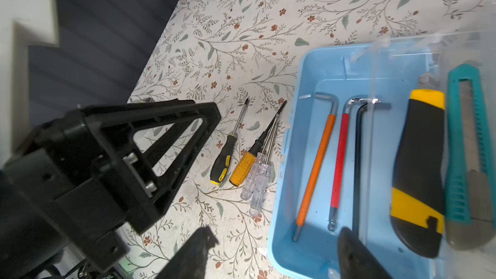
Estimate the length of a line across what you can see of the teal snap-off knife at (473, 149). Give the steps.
True size ≈ 15.3 cm
Edge pixels: (473, 66), (473, 248)
Apparent size = 248 − 66 = 182 px
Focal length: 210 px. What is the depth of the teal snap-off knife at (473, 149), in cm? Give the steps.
Distance = focal length × true size ÷ apparent size = 210 × 15.3 ÷ 182 = 17.7 cm
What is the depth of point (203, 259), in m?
0.088
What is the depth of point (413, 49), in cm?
23.5
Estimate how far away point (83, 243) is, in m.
0.096
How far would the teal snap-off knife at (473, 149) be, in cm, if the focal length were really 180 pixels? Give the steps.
Distance = focal length × true size ÷ apparent size = 180 × 15.3 ÷ 182 = 15.1 cm
